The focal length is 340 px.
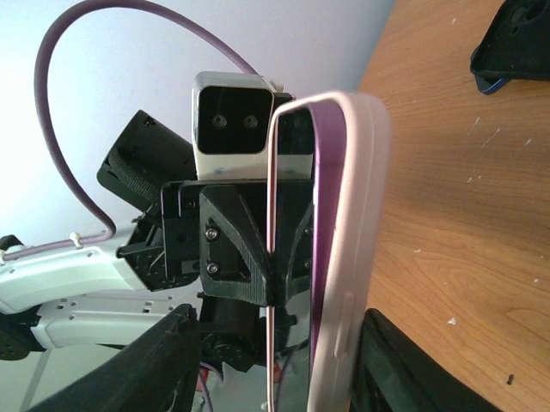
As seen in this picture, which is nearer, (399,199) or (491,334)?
(491,334)

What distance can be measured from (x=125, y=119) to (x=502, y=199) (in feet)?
2.049

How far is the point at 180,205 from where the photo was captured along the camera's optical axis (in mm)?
199

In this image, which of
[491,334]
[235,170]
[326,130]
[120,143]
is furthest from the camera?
[120,143]

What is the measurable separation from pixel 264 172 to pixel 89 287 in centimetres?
25.5

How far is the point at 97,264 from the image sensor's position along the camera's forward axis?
0.328m

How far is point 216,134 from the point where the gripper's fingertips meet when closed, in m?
0.125

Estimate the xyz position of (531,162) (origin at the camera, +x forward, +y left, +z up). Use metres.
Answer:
(0.256, -0.198, 0.032)

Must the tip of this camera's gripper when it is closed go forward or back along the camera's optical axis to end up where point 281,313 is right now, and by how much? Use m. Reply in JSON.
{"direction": "forward", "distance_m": 0.043}

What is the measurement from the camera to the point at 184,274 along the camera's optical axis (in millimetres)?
217

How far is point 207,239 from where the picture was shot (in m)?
0.190

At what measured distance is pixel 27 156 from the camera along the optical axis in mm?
624

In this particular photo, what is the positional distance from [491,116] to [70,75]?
66.8 cm

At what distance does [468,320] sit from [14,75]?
75.4 centimetres

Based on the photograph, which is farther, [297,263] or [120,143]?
[120,143]

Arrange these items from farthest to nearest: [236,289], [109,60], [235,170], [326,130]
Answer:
[109,60] → [235,170] → [236,289] → [326,130]

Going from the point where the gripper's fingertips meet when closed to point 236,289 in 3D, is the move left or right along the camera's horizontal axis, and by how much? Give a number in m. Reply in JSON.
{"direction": "left", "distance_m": 0.021}

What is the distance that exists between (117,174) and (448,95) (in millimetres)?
357

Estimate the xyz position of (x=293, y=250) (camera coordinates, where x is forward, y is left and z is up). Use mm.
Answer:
(134, -8, -18)

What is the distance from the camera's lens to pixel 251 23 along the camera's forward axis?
655 millimetres

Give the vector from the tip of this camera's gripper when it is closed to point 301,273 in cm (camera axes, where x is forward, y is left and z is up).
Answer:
(3.5, -0.9, 0.6)

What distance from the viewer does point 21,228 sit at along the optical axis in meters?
0.661

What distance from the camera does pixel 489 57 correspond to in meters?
0.318

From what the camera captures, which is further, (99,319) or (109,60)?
(109,60)

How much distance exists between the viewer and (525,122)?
27.3 centimetres

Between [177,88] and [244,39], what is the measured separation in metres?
0.164

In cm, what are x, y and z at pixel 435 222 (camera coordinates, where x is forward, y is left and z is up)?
(32.7, -15.7, -1.8)
